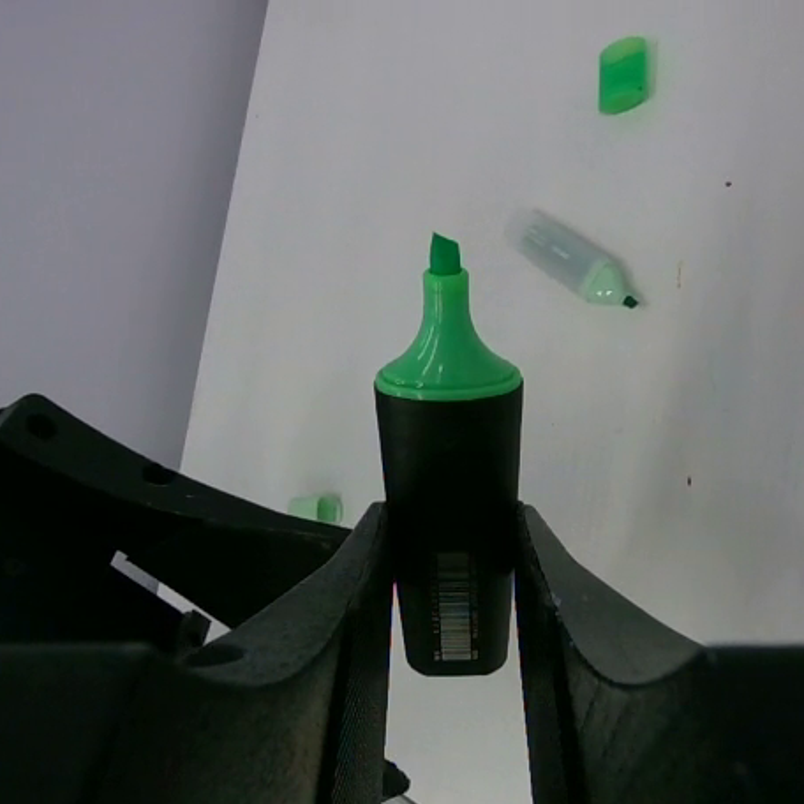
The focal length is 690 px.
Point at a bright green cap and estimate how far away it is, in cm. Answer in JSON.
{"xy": [626, 57], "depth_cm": 35.3}
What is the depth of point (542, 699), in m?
0.09
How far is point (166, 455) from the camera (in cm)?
73.9
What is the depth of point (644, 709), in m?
0.05
